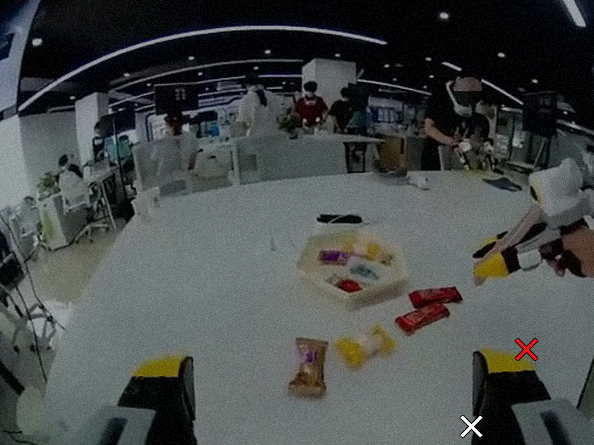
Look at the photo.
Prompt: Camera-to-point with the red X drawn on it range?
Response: 212 mm

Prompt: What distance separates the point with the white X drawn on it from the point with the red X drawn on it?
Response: 173 mm

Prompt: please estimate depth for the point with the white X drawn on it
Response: 148 mm

